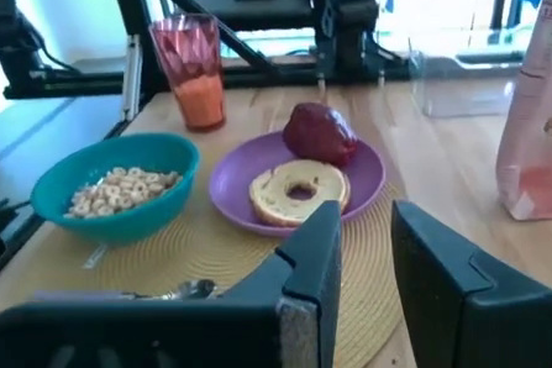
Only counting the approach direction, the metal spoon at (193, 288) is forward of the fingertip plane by 7 inches.
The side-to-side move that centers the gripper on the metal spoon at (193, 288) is 5 inches to the left.
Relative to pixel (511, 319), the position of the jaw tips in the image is higher.
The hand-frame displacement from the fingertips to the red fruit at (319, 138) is 1 inch to the left, 4 inches down and 13 inches forward.
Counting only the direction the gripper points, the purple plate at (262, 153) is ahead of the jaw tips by 15 inches.
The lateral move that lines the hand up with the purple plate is 4 inches to the left.
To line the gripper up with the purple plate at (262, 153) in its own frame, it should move 4 inches to the left and 5 inches down.
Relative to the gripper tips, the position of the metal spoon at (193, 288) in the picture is lower.
